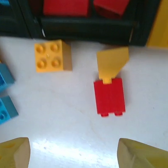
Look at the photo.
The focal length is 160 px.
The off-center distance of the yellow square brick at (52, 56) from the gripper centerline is 0.022 m left.
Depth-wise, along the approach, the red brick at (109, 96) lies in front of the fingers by 0.092 m.
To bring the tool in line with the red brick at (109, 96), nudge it right.
